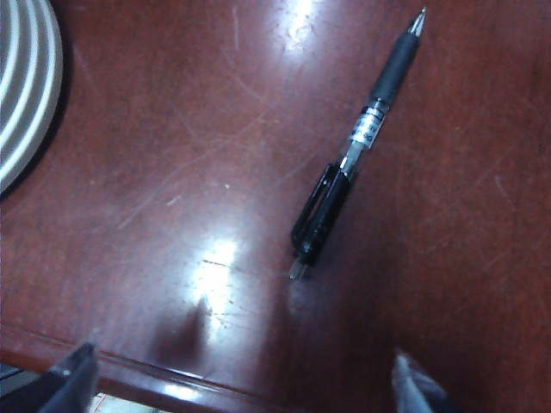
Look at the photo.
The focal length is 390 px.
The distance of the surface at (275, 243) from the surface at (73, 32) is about 14.7 centimetres.
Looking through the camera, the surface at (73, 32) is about 19.7 centimetres away.
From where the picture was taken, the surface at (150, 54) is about 19.6 centimetres away.
